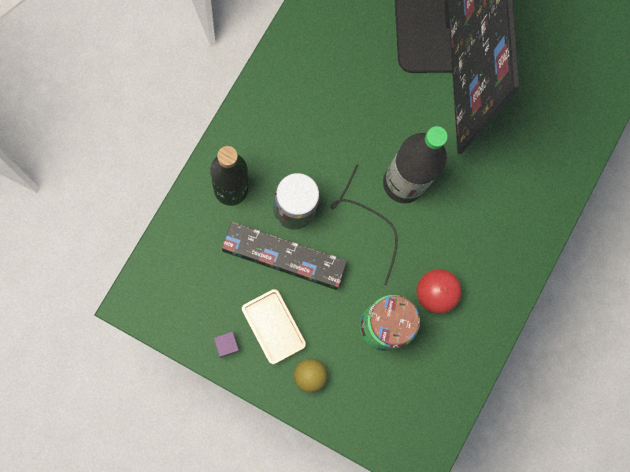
I want to know how far the box seen at (283,256) is from the camera. Use meters. Digits only. 1.58
Checking: how far is point (279,125) from my camera right now? Use meters. Digits only. 1.66
I'd like to know how much farther point (33,208) is than point (484,364) from where the camera is. Use meters. Digits only. 0.66
Which is the more distant of the bottle seen at (416,165) and point (366,112)? point (366,112)
Compute the depth of the block seen at (226,344) in camera coordinates. Use meters. Digits only. 1.55
How much distance separates the camera from point (284,182)? Use meters. Digits only. 1.51
